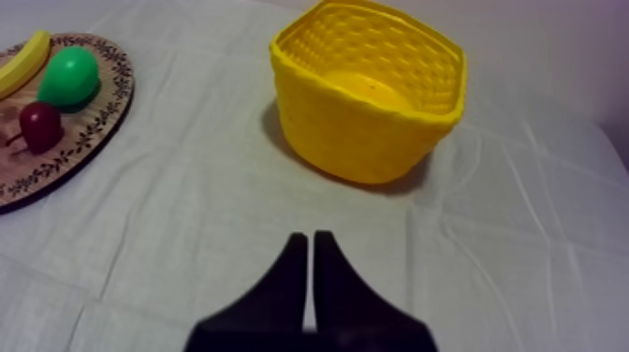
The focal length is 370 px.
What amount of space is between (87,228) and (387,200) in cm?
27.7

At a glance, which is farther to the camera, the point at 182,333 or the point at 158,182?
the point at 158,182

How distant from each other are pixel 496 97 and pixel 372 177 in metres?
0.362

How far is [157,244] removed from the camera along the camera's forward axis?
0.865ft

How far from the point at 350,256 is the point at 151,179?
0.189m

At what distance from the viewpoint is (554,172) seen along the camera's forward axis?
1.545ft

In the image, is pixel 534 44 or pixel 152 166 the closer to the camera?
pixel 152 166

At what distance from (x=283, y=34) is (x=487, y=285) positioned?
0.307 m

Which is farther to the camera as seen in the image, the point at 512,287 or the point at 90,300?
the point at 512,287

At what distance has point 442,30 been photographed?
0.598 meters

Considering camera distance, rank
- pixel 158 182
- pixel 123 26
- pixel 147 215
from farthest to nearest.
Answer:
1. pixel 123 26
2. pixel 158 182
3. pixel 147 215

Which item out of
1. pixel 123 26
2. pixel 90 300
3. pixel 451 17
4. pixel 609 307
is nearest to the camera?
pixel 90 300

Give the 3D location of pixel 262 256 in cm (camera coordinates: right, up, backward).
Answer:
(-5.0, -6.3, -28.2)

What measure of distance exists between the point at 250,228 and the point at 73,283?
155 millimetres

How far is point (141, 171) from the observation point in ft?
0.998

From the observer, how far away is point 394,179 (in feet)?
1.227

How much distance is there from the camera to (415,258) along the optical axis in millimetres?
316

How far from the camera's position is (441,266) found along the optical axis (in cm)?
31.8

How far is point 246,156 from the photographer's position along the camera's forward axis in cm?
34.6

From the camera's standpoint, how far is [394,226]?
1.101 feet

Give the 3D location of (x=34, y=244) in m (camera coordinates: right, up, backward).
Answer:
(-0.241, -0.056, -0.226)

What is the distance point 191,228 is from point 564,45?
2.365 ft

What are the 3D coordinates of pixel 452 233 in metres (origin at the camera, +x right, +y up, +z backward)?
(0.127, -0.056, -0.346)
